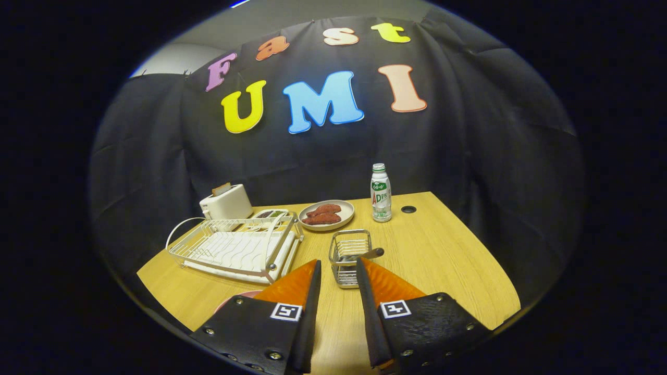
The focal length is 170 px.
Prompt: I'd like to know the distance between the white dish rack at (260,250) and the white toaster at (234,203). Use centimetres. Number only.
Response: 32.4

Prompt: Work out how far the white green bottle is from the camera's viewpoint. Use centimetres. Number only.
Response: 48.5

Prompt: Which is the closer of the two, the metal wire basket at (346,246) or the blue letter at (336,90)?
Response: metal wire basket

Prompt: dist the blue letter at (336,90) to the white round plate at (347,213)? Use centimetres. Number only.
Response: 61.2

